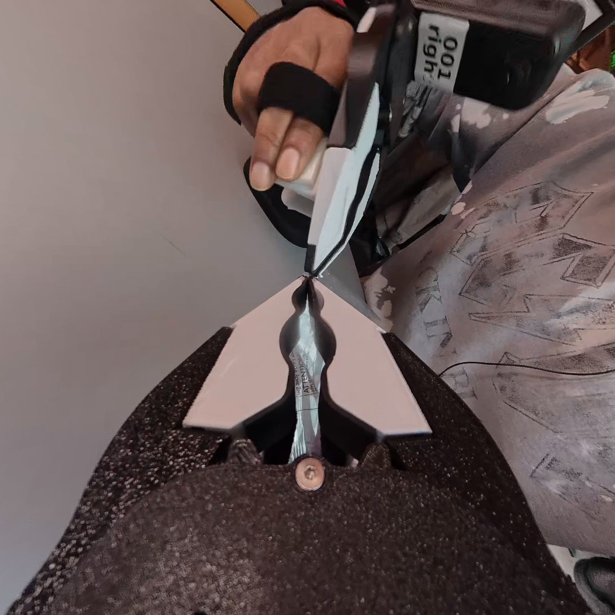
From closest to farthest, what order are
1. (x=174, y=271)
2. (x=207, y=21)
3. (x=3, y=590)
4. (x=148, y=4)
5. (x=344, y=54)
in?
(x=3, y=590)
(x=344, y=54)
(x=174, y=271)
(x=148, y=4)
(x=207, y=21)

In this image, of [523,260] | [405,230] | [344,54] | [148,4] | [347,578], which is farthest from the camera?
[405,230]

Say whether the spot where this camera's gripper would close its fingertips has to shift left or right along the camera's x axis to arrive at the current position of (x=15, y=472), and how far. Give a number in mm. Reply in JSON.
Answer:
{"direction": "left", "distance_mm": 120}

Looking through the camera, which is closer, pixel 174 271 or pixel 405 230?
pixel 174 271

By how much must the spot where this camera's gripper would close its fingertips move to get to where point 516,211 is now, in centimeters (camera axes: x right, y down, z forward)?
(22.6, -8.9, 12.6)

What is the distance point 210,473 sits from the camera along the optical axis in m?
0.052

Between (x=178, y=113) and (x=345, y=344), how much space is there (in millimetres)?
292

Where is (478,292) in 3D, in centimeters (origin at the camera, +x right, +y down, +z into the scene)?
(18.4, -1.6, 27.8)

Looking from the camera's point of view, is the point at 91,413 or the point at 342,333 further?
the point at 91,413

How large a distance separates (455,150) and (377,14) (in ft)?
0.970

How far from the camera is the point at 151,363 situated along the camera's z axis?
0.154m

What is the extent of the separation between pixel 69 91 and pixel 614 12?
818 millimetres

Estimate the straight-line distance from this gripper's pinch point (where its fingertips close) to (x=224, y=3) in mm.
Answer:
530

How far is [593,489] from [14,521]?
35.4cm

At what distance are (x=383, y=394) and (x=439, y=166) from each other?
4.186ft

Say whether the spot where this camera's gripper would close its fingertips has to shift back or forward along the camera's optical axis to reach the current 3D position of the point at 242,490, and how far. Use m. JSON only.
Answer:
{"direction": "back", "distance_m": 0.104}

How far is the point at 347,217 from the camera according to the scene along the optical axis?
164 millimetres

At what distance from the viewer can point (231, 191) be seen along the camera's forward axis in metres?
0.259

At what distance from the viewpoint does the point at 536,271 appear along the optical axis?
25.1cm

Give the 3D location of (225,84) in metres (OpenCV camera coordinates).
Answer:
(-0.062, -0.167, 0.194)

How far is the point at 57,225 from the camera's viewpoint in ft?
0.487

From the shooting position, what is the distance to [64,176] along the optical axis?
161 mm

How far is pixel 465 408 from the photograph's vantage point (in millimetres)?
69

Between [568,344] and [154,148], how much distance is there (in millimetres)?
392

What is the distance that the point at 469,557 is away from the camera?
0.042 m

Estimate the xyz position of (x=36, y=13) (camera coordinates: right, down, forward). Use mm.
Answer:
(-199, -216, 190)

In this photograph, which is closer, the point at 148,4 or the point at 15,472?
the point at 15,472
